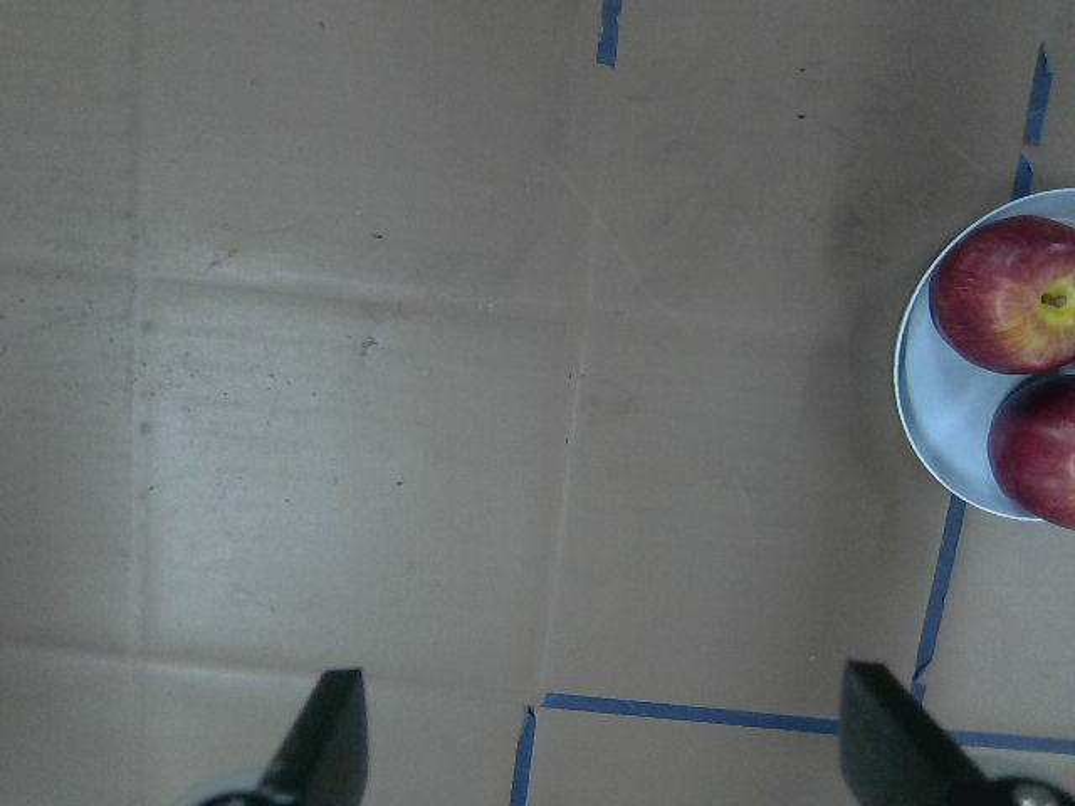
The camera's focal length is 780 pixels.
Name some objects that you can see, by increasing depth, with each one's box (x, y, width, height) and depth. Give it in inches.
1. red apple: [931, 215, 144, 159], 14.7 in
2. red apple: [988, 374, 87, 155], 15.9 in
3. white bowl: [894, 188, 181, 333], 17.4 in

